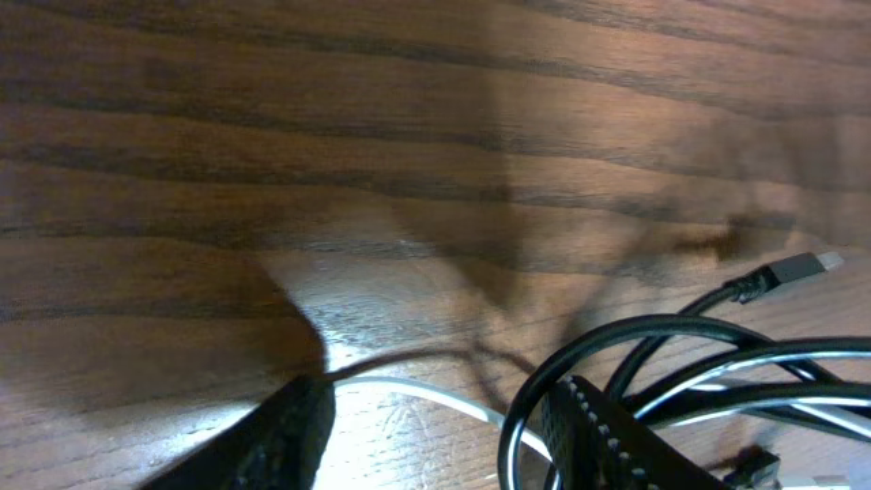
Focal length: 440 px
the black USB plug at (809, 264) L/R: right
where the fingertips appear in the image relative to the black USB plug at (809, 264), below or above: below
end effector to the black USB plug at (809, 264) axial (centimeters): 4
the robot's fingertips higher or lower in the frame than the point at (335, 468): higher
